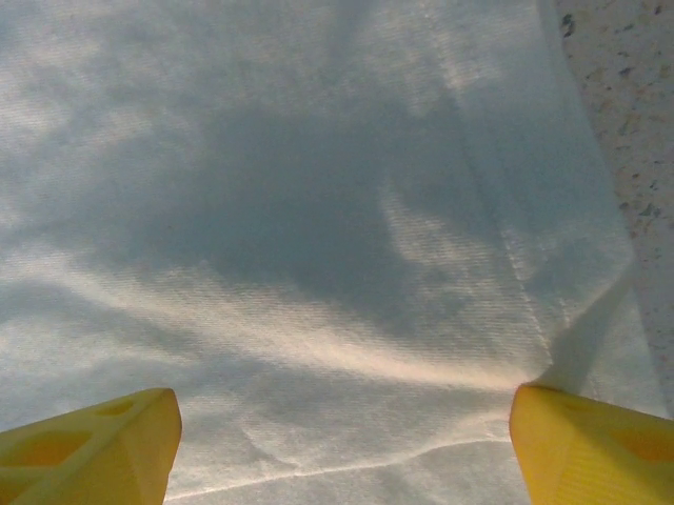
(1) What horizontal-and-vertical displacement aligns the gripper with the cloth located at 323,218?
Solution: 0.5 centimetres left and 3.7 centimetres up
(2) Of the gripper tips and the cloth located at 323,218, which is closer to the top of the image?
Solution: the cloth located at 323,218
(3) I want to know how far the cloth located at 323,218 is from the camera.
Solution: approximately 9.8 centimetres
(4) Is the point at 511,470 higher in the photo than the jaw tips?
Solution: no
